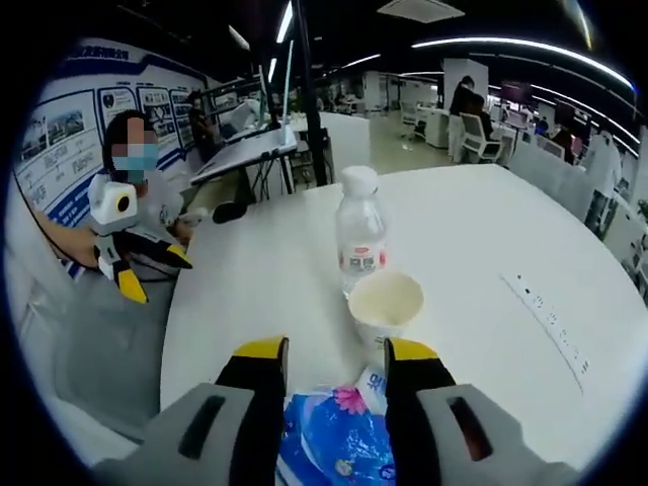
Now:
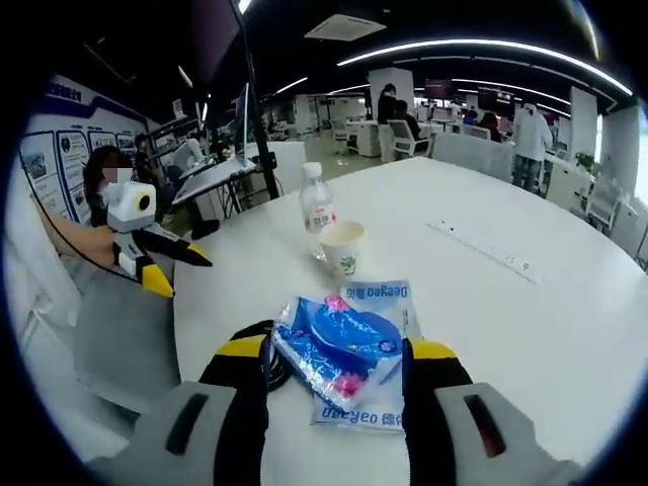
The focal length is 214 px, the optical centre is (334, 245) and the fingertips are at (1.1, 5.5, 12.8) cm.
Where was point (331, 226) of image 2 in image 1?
[374, 278]
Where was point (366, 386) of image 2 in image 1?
out of view
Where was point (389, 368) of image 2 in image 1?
out of view
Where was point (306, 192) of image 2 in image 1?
[347, 209]
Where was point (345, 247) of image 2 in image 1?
[385, 328]
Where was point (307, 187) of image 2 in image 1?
[350, 203]
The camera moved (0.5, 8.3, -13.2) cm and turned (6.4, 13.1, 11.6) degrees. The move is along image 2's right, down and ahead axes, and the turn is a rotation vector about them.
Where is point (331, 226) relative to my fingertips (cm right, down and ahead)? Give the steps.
Same point in image 1: (374, 278)
Lens distortion: small
Corrected for the turn = (374, 278) rotated by (-6.4, -13.1, -11.6) degrees = (333, 298)
Disparity in y = 298 - 226 = 72 px
Pixels from centre = 298 - 245 = 53 px
Depth = (focal length * move down - pixels from centre * move ahead) / disparity = (214 * 8.3 - 53 * (-13.2)) / 72 = (1776.2 - (-699.6)) / 72 = 2475.8 / 72 = 34.4 cm
Right of the camera ~ -0.4 cm
Down from the camera ~ -3.2 cm
From the fingertips = (right, down, depth) - fingertips = (-0.4, -3.2, 34.4) - (1.1, 5.5, 12.8) = (-1.5, -8.7, 21.6) cm
If I closed now, would that point be between the fingertips? no
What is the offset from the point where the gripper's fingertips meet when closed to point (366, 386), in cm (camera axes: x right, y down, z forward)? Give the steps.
Same point in image 1: out of view, so can't triangulate
Estimated depth ~ 18.5 cm
Right of the camera ~ 3.3 cm
Down from the camera ~ 14.6 cm
From the fingertips = (right, down, depth) - fingertips = (3.3, 14.6, 18.5) - (1.1, 5.5, 12.8) = (2.2, 9.1, 5.7) cm
If I closed now, would that point be between the fingertips? no
